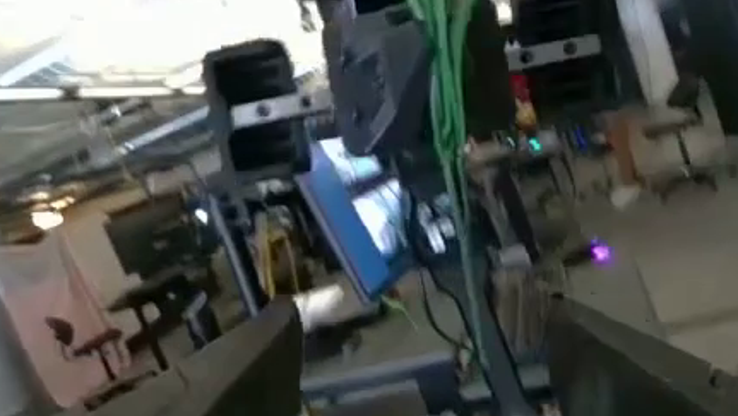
**Question:** please estimate depth for the point at (17, 26)
Report lengths in metres.
**Answer:** The z-distance from the camera to the point at (17, 26) is 3.91 m.

**Question:** please estimate depth for the point at (427, 334)
Report lengths in metres.
**Answer:** The z-distance from the camera to the point at (427, 334) is 1.10 m.

**Question:** please estimate depth for the point at (267, 269)
Report lengths in metres.
**Answer:** The z-distance from the camera to the point at (267, 269) is 1.22 m.

**Question:** please estimate depth for the point at (67, 300)
Report lengths in metres.
**Answer:** The z-distance from the camera to the point at (67, 300) is 5.25 m.

**Question:** please estimate depth for the point at (584, 353)
Report lengths in metres.
**Answer:** The z-distance from the camera to the point at (584, 353) is 0.09 m.

**Question:** please estimate depth for the point at (202, 320)
Report lengths in metres.
**Answer:** The z-distance from the camera to the point at (202, 320) is 2.50 m.

**Question:** What's the depth of the point at (452, 379) in this frame, in metres?
**Answer:** Along the camera's viewing axis, the point at (452, 379) is 1.01 m out.

